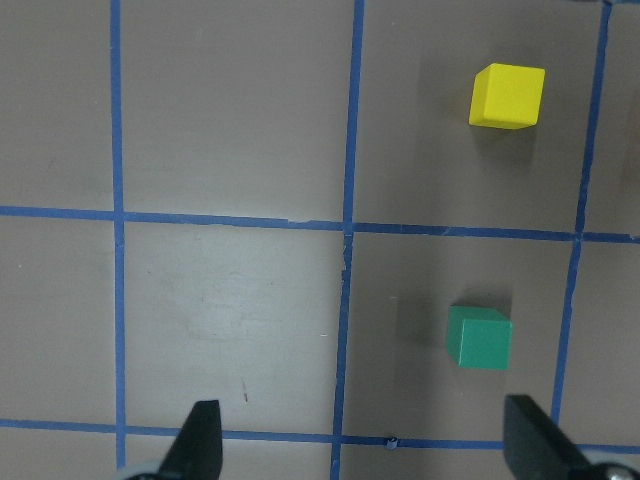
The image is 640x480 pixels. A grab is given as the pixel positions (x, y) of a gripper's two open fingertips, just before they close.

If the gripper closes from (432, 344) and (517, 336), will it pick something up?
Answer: Yes

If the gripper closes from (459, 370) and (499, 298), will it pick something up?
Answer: Yes

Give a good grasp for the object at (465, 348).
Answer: [[470, 373], [478, 292]]

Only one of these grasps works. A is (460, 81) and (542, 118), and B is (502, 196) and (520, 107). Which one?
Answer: A

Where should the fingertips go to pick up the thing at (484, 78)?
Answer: [[492, 145], [510, 53]]

